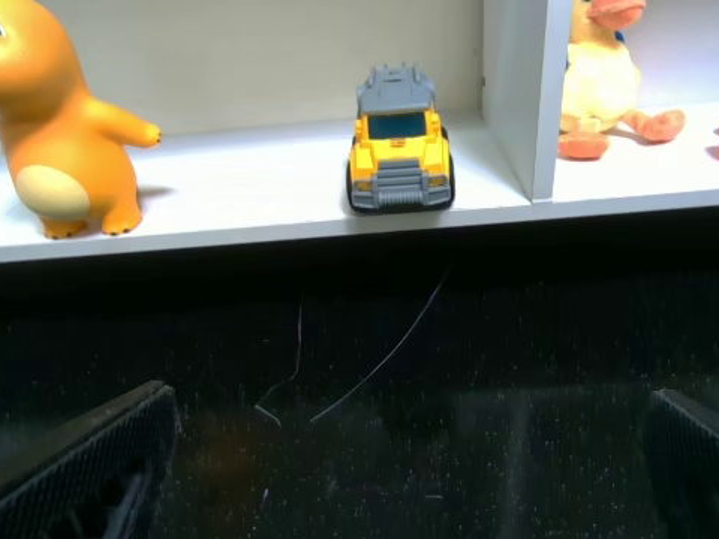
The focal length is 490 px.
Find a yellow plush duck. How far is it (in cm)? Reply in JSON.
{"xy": [601, 84], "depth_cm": 34.2}
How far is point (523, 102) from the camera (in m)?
0.302
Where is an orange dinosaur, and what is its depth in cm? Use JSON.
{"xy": [2, 65], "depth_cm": 25.0}
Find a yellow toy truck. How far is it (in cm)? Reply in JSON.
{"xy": [400, 178], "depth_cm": 28.1}
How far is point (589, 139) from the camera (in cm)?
34.0
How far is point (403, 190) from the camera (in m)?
0.283
